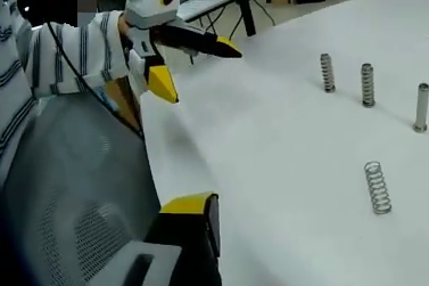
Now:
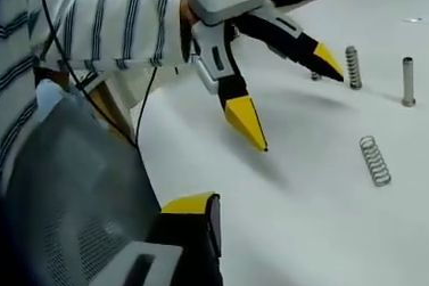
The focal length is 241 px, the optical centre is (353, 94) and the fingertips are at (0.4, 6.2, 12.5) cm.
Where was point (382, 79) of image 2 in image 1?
[397, 99]
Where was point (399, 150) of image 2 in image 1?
[405, 177]
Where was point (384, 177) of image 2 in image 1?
[386, 205]
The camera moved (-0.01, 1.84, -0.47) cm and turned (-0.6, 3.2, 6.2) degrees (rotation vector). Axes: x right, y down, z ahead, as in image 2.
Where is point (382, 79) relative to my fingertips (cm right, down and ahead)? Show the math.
Match in image 1: (397, 99)
Lens distortion: small
With the camera's turn undone = (397, 99) rotated by (0.6, -3.2, -6.2) degrees = (383, 92)
Shift in y = 92 - 79 = 13 px
Pixels from centre = 92 - 94 = -2 px
Depth = (focal length × move down - pixels from centre × move ahead) / shift = (241 × 1.84 - (-2) × (-0.47)) / 13 = (443.44 - 0.94) / 13 = 442.5 / 13 = 34.0 cm
Right of the camera = (x - centre x) × depth / focal length = (382 - 353) × 34.0 / 241 = 4.1 cm
Down from the camera = (y - centre y) × depth / focal length = (79 - 94) × 34.0 / 241 = -2.1 cm
From the fingertips = (right, down, depth) - fingertips = (4.1, -2.1, 34.0) - (0.4, 6.2, 12.5) = (3.7, -8.3, 21.5) cm
Between the fingers? no
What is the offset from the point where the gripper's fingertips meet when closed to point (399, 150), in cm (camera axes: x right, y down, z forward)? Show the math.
Match in image 1: (405, 177)
Lens distortion: too large to triangulate
Depth ≈ 22.4 cm
Right of the camera ≈ 4.5 cm
Down from the camera ≈ 5.4 cm
From the fingertips = (right, down, depth) - fingertips = (4.5, 5.4, 22.4) - (0.4, 6.2, 12.5) = (4.1, -0.8, 9.9) cm
Between the fingers? no
